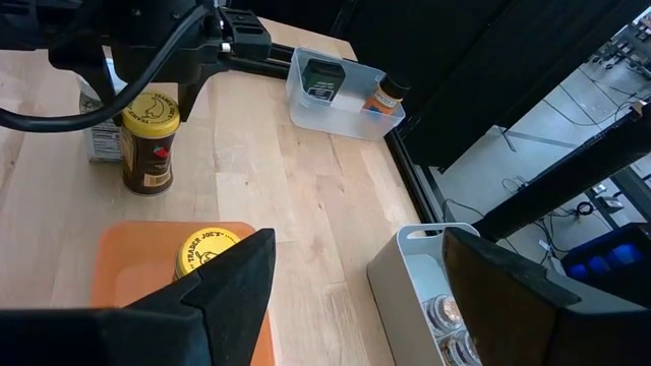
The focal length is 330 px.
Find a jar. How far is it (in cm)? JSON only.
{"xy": [150, 144], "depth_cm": 29.3}
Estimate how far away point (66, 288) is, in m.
0.277
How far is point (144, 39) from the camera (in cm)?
18.3
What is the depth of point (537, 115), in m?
3.548
